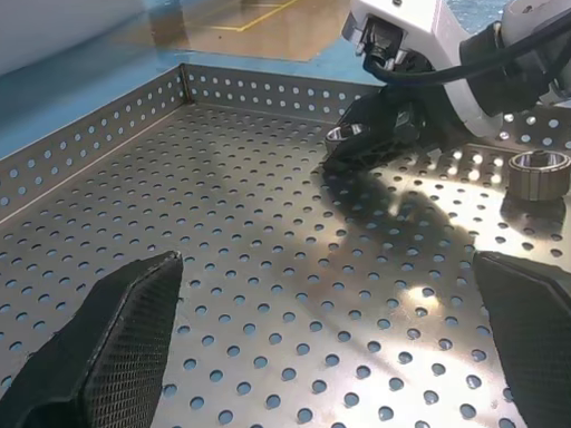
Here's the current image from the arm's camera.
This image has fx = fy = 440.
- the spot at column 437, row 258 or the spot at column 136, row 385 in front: spot at column 136, row 385
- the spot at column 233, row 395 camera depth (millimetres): 188
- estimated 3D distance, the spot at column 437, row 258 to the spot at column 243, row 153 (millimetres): 184
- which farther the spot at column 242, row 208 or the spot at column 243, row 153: spot at column 243, row 153
